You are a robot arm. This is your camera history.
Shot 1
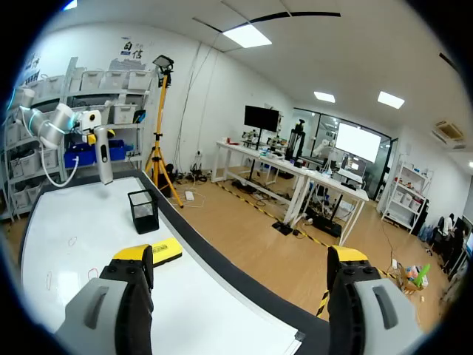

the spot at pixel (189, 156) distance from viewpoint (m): 2.87
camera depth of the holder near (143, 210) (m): 0.34
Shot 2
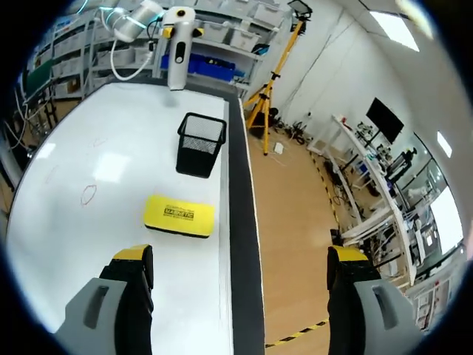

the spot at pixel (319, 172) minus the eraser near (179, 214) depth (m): 1.85
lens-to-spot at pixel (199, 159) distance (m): 0.28
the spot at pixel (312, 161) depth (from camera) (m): 2.18
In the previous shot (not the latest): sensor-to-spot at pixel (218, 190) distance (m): 2.52
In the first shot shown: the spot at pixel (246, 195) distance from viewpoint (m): 2.60
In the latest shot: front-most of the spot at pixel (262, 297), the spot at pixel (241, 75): spot at pixel (262, 297)
